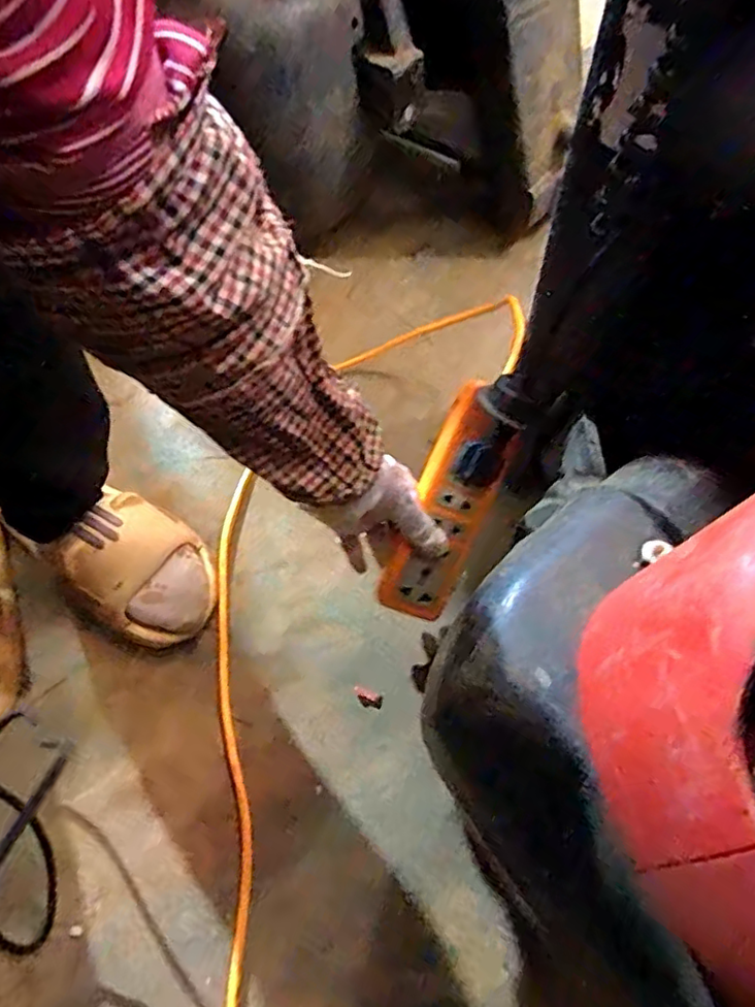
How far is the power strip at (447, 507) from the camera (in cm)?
47.8
